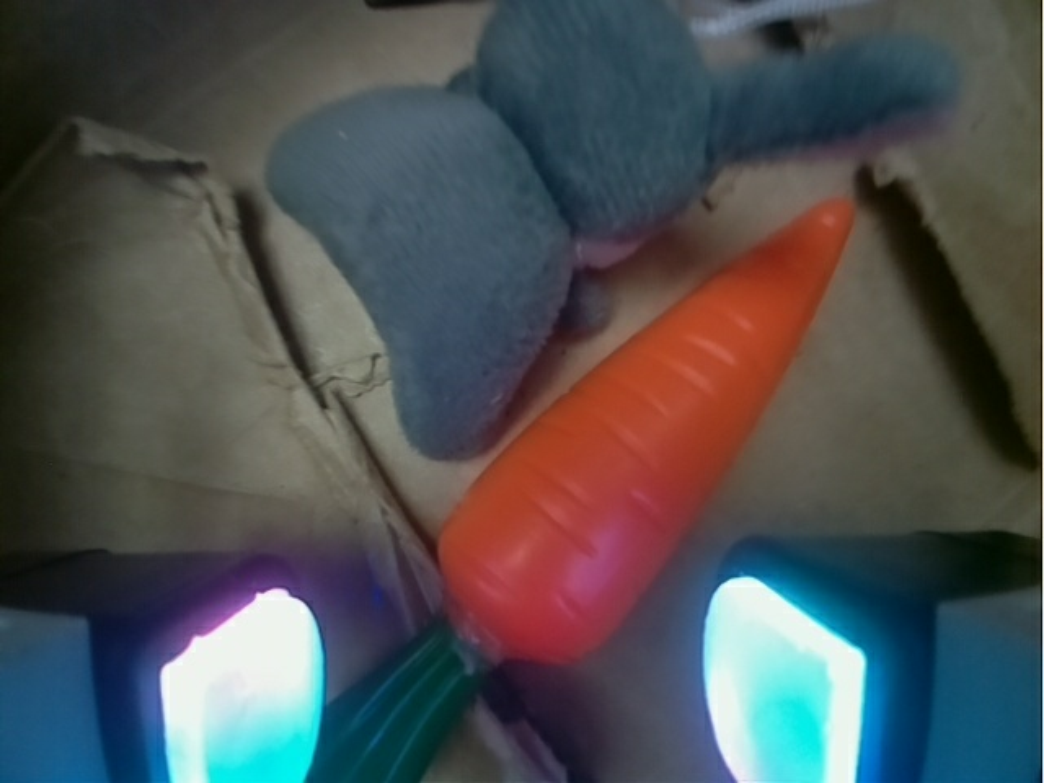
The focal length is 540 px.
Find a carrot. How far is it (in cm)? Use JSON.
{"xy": [578, 514], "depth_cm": 7.1}
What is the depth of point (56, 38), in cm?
8.5
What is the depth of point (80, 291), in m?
0.088
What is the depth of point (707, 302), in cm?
8.3
